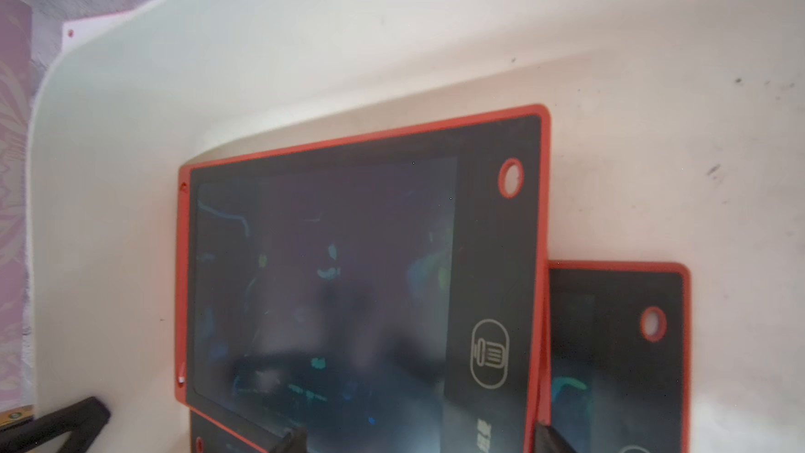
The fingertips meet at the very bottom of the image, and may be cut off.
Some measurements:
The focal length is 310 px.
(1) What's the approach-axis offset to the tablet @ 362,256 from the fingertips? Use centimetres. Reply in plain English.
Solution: Something like 5.3 centimetres.
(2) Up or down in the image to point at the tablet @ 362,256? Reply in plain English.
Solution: Up, in the camera frame.
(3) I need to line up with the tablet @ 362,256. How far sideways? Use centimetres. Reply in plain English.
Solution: About 2.3 centimetres to the left, I think.
